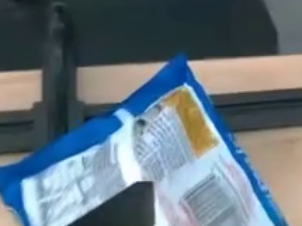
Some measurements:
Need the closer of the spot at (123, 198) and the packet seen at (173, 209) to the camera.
spot at (123, 198)

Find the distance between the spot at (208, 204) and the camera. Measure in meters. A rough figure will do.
0.23

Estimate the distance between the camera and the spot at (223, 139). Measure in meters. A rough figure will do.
0.23

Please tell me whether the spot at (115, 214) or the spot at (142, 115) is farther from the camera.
spot at (142, 115)

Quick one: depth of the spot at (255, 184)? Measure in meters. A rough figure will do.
0.23

